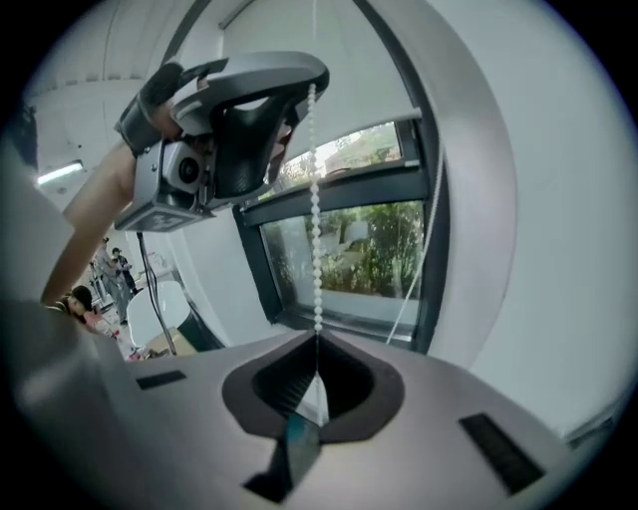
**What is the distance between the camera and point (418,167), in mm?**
279 millimeters.

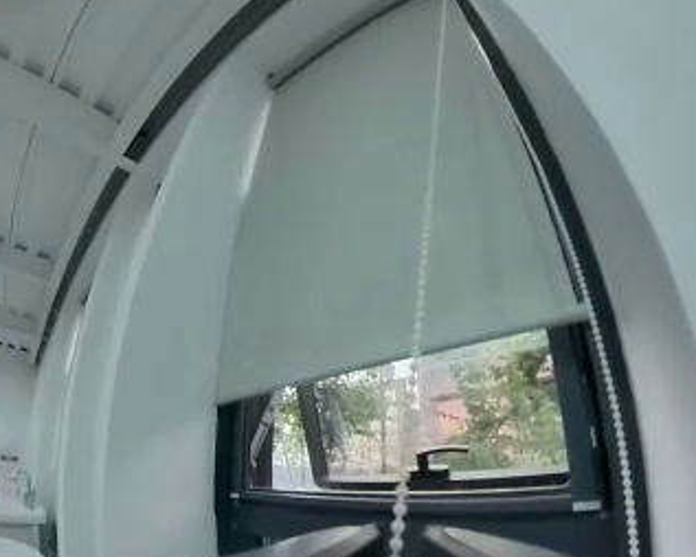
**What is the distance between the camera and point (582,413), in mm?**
297 millimeters.

